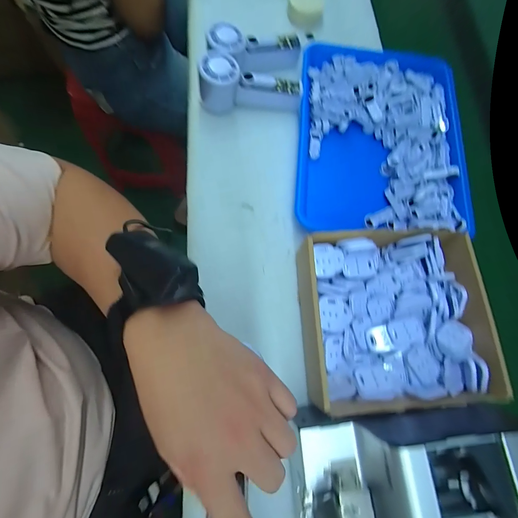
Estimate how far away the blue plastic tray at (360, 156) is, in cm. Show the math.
Edge pixels: (347, 46), (347, 230)
Physical size ≈ 28.2 cm
Apparent size = 230 − 46 = 184 px
Focal length ≈ 270 px
Distance from the camera = focal length × physical size / apparent size = 270 × 28.2 / 184 = 41.4 cm
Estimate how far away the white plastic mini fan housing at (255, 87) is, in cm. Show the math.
Edge pixels: (198, 84), (299, 81)
Physical size ≈ 15.1 cm
Apparent size = √((299 − 198)² + (84 − 81)²) = 101 px
Distance from the camera = focal length × physical size / apparent size = 270 × 15.1 / 101 = 40.4 cm
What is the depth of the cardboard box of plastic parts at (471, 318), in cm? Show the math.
Edge pixels: (301, 325), (496, 325)
Physical size ≈ 23.3 cm
Apparent size = 496 − 301 = 195 px
Distance from the camera = focal length × physical size / apparent size = 270 × 23.3 / 195 = 32.3 cm
